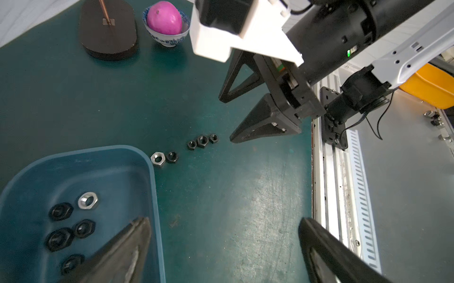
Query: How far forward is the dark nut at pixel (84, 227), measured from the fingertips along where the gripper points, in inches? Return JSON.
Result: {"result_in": 3.4}
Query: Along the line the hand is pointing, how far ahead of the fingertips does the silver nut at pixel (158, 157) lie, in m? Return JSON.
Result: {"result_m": 0.189}
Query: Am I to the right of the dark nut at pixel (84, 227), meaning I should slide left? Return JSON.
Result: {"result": true}
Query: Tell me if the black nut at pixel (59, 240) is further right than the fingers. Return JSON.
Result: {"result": false}
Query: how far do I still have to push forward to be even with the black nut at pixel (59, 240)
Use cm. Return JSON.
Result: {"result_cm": 7.1}
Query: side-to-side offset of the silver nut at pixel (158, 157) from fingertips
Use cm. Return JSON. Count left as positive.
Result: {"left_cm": 12.4}
